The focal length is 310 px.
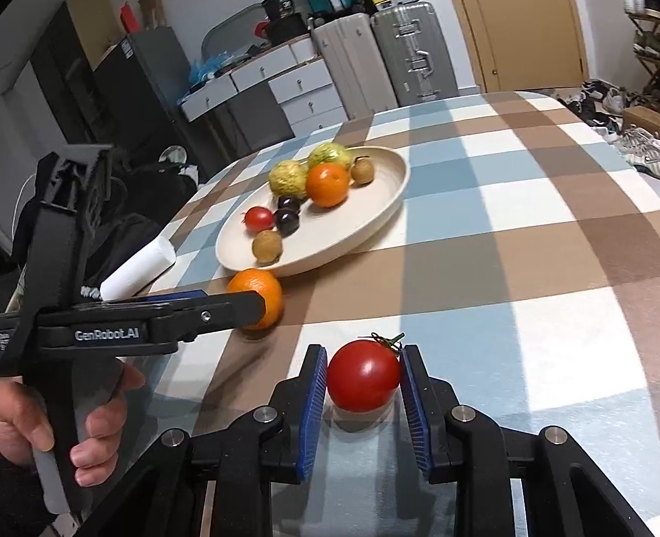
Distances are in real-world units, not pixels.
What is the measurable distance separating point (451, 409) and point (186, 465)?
68 millimetres

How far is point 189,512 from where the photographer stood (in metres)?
0.05

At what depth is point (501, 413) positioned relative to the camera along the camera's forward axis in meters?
0.11

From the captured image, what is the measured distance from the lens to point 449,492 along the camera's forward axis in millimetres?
97

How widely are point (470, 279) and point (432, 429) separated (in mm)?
127

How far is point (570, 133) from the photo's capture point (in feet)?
0.82

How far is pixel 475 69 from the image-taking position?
1776 millimetres

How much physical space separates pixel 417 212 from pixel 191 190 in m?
0.87

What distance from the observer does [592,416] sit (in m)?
0.09

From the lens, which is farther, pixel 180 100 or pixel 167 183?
pixel 180 100

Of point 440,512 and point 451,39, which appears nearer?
point 440,512

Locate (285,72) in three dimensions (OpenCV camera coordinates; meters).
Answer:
(-0.298, -1.188, 1.613)

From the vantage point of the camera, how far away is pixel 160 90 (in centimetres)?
164.6

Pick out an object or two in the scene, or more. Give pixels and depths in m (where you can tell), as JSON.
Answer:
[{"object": "plate", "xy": [377, 212]}, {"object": "paper roll", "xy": [140, 269], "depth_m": 0.368}, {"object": "red tomato", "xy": [363, 376], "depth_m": 0.109}]

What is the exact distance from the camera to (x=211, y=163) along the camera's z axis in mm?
2087

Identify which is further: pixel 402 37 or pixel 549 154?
pixel 402 37

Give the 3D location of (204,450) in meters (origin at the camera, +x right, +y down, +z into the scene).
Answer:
(-0.033, 0.045, 0.064)

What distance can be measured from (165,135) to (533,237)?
7.658ft
